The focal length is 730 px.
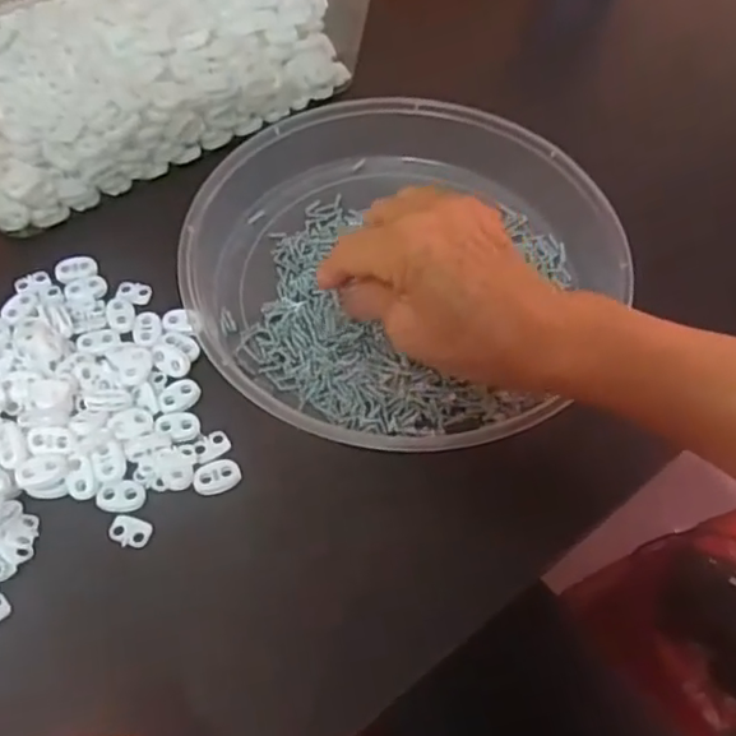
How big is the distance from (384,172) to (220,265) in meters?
0.129

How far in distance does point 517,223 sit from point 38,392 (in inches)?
11.24

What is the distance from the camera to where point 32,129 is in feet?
1.360

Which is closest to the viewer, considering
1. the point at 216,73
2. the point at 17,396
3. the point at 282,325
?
the point at 17,396

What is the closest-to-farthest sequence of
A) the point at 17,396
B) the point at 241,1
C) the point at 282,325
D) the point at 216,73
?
the point at 17,396
the point at 282,325
the point at 216,73
the point at 241,1

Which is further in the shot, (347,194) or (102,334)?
(347,194)

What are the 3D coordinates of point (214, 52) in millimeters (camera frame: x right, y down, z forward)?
(-94, -193, 454)

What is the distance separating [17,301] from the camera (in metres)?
0.398

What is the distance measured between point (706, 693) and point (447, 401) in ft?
1.371

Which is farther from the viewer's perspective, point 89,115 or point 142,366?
point 89,115

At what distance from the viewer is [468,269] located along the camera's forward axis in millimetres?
296

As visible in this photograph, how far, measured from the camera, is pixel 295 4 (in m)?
0.507

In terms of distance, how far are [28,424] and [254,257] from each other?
6.08 inches

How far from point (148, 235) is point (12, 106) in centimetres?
10.4

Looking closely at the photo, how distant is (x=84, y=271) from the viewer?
41.2cm

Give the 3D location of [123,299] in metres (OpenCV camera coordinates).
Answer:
(-0.135, -0.038, 0.404)

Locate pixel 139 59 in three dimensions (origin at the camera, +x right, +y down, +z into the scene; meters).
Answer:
(-0.135, -0.183, 0.439)

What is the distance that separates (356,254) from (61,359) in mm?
170

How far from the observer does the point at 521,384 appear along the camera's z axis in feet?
0.982

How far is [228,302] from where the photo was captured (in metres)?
0.406

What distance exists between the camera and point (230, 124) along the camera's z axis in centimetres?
46.3

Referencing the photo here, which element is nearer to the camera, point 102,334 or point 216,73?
point 102,334

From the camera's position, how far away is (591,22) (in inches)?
25.47
